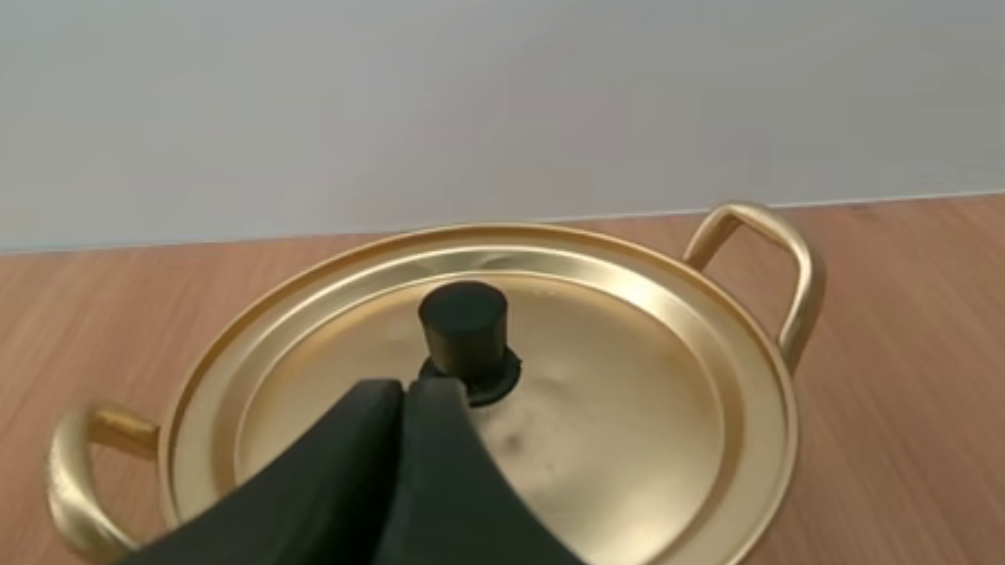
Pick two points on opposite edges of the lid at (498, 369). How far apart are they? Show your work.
Actual size ≈ 16.6 cm
Edges: (235, 321), (795, 424)
Size in the image = sqrt((795 - 235)^2 + (424 - 321)^2) = 569 px
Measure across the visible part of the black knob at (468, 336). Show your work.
Actual size ≈ 3.2 cm
Edges: (467, 281), (471, 403)
Size in the image = sqrt((471 - 467)^2 + (403 - 281)^2) = 122 px
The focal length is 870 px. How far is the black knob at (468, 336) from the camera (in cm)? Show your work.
Depth = focal length * actual size / size in the image = 870 * 3.2 / 122 = 22.8 cm
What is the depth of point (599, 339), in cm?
25.7
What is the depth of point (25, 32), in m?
0.386
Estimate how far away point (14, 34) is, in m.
0.386
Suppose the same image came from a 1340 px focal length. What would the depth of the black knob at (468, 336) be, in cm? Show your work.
Depth = focal length * actual size / size in the image = 1340 * 3.2 / 122 = 35.1 cm
